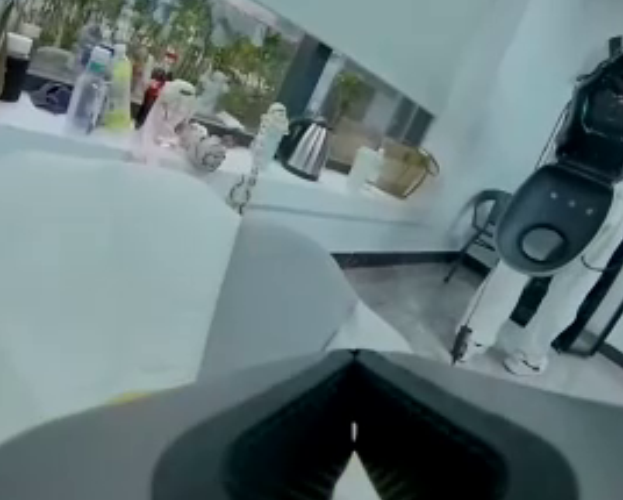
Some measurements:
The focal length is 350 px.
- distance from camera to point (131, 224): 53.2 centimeters
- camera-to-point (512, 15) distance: 145.7 centimeters
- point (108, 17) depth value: 76.6 centimeters
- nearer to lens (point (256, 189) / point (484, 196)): Point (256, 189)
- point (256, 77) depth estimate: 112.0 centimeters
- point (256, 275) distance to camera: 63.0 centimeters
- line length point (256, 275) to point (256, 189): 63.2 centimeters
